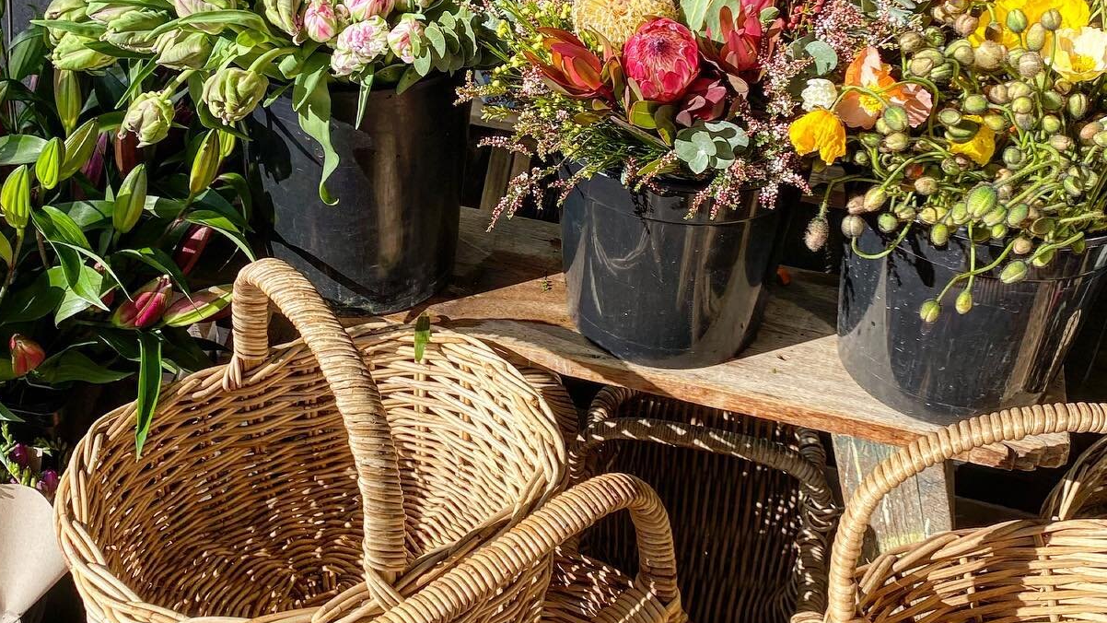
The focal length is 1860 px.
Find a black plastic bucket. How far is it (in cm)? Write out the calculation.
Location: (368, 192)
Endpoints: (328, 299), (423, 78)
Size in pixels = √((423 - 328)² + (299 - 78)²) = 241 px
True size ≈ 22.3 cm
Depth = focal length · true size / size in pixels = 1860 · 22.3 / 241 = 172.1 cm
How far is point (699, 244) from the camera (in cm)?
159.6
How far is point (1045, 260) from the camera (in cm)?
147.8
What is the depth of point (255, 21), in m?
1.644
